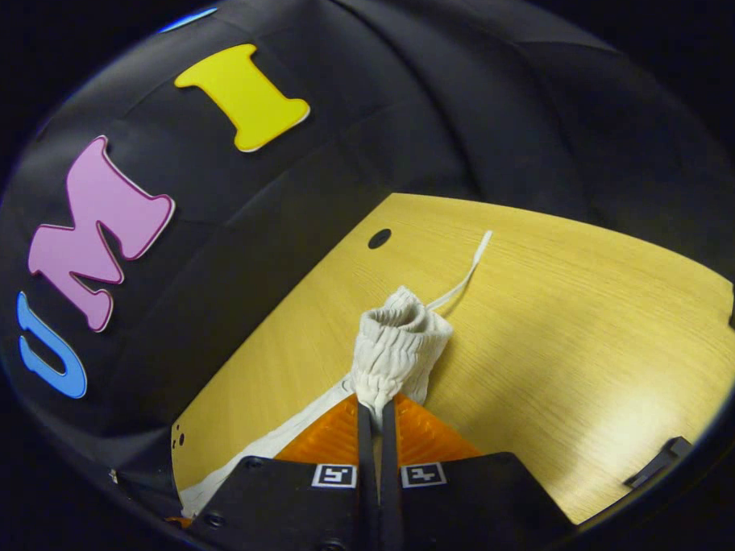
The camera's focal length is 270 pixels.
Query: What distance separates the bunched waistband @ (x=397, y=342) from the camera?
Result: 14.4 cm
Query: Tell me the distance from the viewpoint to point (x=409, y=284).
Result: 37.1 cm
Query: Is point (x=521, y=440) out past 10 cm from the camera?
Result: yes
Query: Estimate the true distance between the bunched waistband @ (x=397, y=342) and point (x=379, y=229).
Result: 44.2 cm
